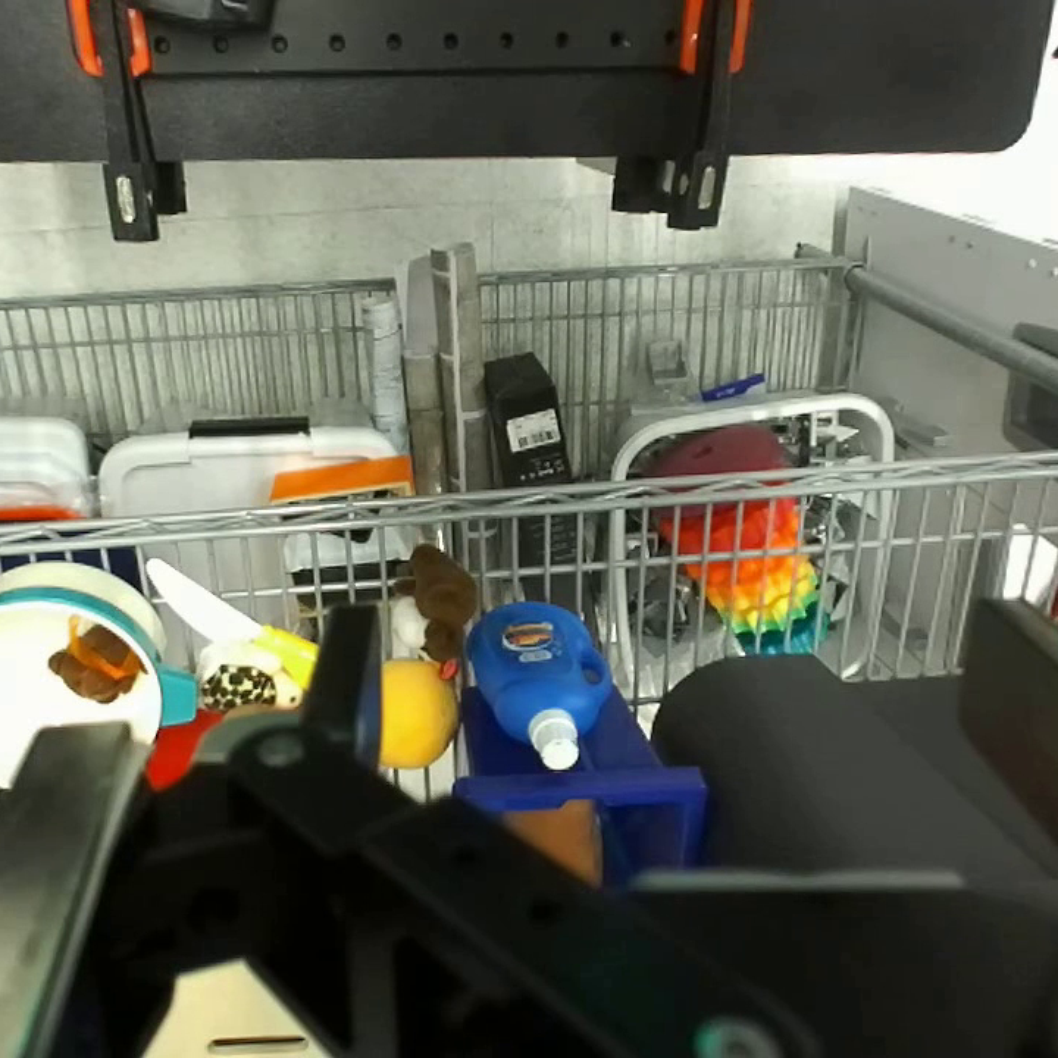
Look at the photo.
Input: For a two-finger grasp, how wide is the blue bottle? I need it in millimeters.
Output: ~70 millimeters
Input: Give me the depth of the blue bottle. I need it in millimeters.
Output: ~596 millimeters
